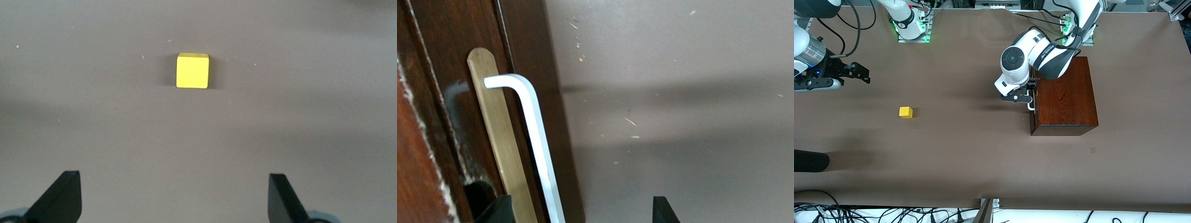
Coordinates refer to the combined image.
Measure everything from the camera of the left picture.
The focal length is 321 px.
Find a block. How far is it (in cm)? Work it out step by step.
Location: (193, 71)
Edge pixels: (193, 53), (193, 87)
Apparent size = 87 - 53 = 34 px
Actual size ≈ 5.5 cm
Depth = focal length × actual size / apparent size = 321 × 5.5 / 34 = 51.9 cm
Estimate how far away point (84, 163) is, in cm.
59.0
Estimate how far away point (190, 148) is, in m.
0.579
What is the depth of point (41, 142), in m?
0.585
